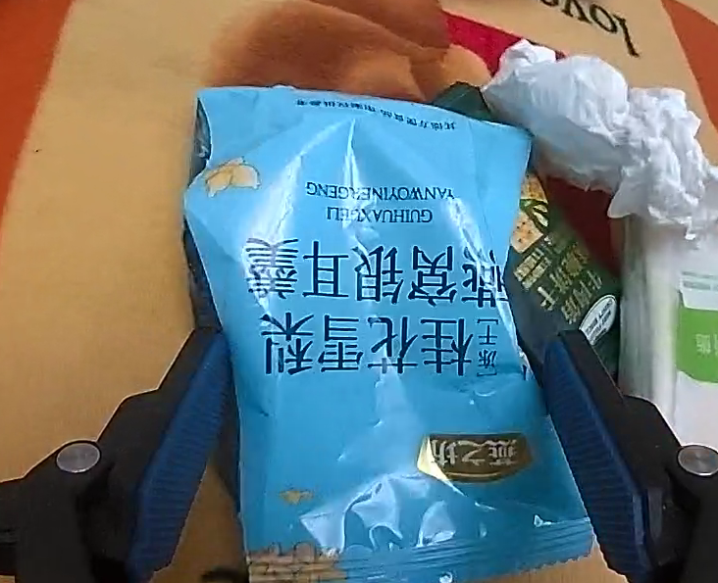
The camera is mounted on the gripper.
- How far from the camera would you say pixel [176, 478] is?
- 8.8 cm.
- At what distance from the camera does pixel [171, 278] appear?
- 14.0 cm.
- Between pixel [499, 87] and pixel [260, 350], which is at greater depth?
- Pixel [499, 87].
